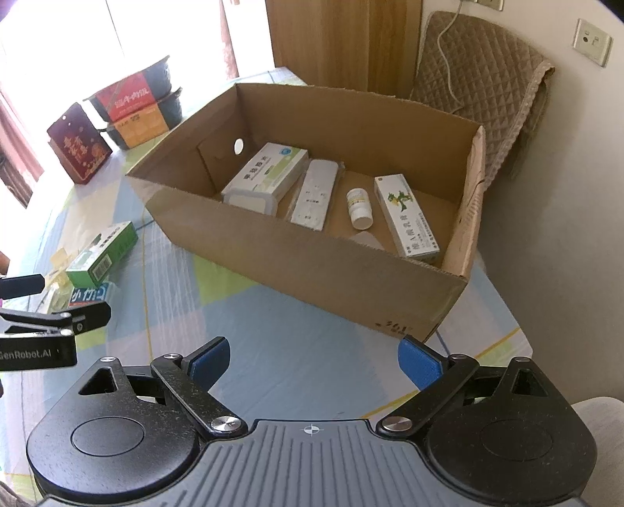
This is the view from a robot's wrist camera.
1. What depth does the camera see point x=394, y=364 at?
26.0 centimeters
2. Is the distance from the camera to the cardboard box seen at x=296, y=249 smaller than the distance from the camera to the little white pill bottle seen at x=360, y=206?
yes
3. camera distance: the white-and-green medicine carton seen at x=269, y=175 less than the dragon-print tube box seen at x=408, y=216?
no
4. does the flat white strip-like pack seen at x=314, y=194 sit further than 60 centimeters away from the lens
no
